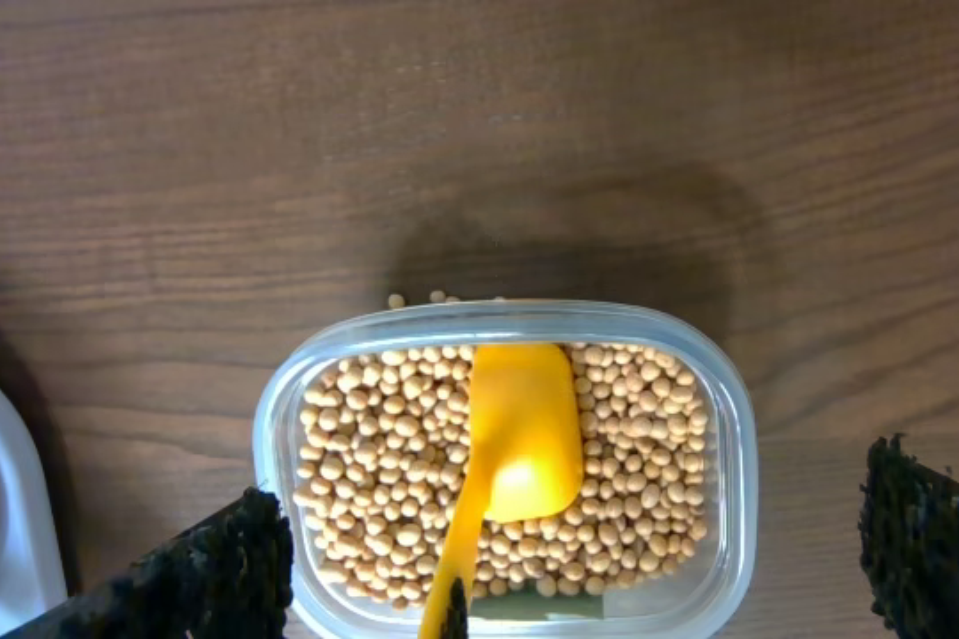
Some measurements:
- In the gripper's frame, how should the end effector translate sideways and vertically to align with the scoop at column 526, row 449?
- 0.9 centimetres to the left, 4.3 centimetres down
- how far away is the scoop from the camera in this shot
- 18.2 centimetres
